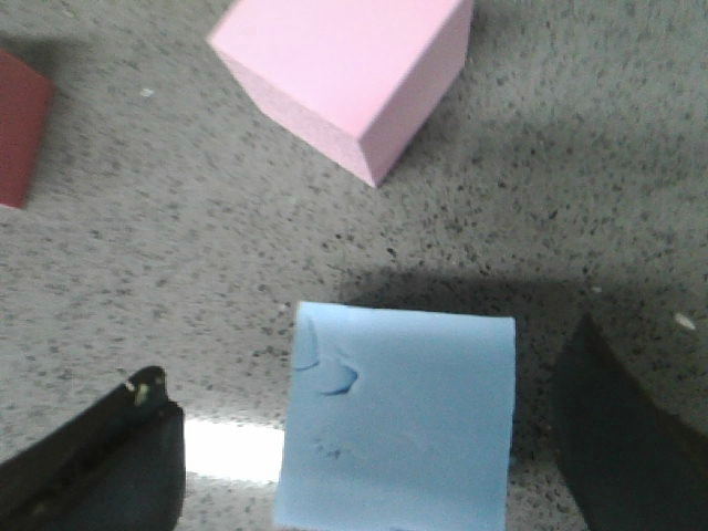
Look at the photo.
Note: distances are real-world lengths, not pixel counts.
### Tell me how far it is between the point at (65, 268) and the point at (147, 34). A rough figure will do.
It's about 109 millimeters.

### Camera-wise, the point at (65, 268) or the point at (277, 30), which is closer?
It's the point at (277, 30).

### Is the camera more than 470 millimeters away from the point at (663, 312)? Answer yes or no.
No.

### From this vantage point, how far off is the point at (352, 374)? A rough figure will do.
That's 151 millimeters.

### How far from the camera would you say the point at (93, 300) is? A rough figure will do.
Depth: 230 millimeters.

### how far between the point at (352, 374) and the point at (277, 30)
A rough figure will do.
About 107 millimeters, straight-line.

